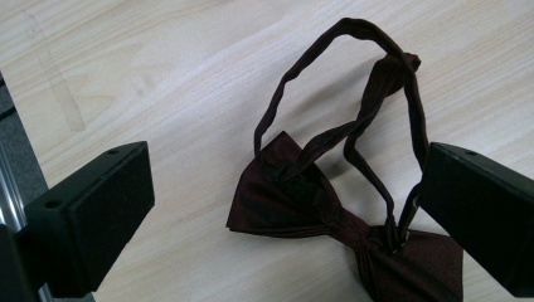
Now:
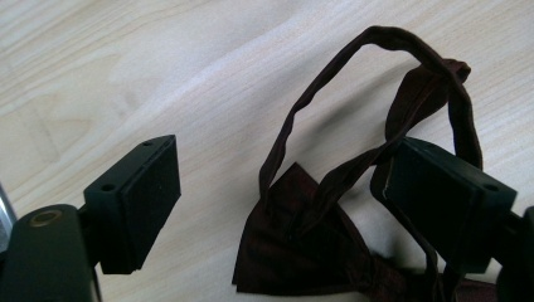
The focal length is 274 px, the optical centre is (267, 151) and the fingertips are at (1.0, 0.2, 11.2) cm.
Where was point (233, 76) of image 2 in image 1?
[234, 63]
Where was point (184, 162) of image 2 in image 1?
[190, 132]
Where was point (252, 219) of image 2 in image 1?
[246, 174]
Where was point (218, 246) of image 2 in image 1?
[217, 202]
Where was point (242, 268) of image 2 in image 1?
[235, 212]
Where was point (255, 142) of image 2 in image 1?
[250, 116]
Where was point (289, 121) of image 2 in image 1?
[280, 89]
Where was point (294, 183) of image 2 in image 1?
[282, 146]
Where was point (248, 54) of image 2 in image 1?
[247, 46]
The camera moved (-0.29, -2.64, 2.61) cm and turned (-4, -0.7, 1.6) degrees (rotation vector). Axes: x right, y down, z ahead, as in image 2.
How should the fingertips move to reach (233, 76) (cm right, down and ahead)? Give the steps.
Same point in image 1: (234, 63)
Lens distortion: small
With the camera's turn undone = (234, 63) rotated by (4, 0.7, -1.6) degrees = (234, 42)
Parallax in y = 42 − 76 = -34 px
Pixels from centre = 42 − 151 = -109 px
Depth = (focal length × move down − pixels from centre × move ahead) / parallax = (274 × (-2.64) − (-109) × 2.61) / (-34) = (-723.36 − (-284.49)) / (-34) = -438.87 / (-34) = 12.9 cm
Right of the camera = (x − centre x) × depth / focal length = (233 − 267) × 12.9 / 274 = -1.6 cm
Down from the camera = (y − centre y) × depth / focal length = (76 − 151) × 12.9 / 274 = -3.5 cm
Offset = (right, down, depth) − fingertips = (-1.6, -3.5, 12.9) − (1.0, 0.2, 11.2) = (-2.6, -3.7, 1.7) cm
Between the fingers? no
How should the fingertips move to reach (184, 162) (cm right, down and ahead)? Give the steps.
Same point in image 1: (190, 132)
Lens distortion: small
With the camera's turn undone = (190, 132) rotated by (4, 0.7, -1.6) degrees = (192, 115)
Parallax in y = 115 − 162 = -47 px
Pixels from centre = 115 − 151 = -36 px
Depth = (focal length × move down − pixels from centre × move ahead) / parallax = (274 × (-2.64) − (-36) × 2.61) / (-47) = (-723.36 − (-93.96)) / (-47) = -629.4 / (-47) = 13.4 cm
Right of the camera = (x − centre x) × depth / focal length = (184 − 267) × 13.4 / 274 = -4.1 cm
Down from the camera = (y − centre y) × depth / focal length = (162 − 151) × 13.4 / 274 = 0.5 cm
Offset = (right, down, depth) − fingertips = (-4.1, 0.5, 13.4) − (1.0, 0.2, 11.2) = (-5.1, 0.3, 2.2) cm
Between the fingers? no
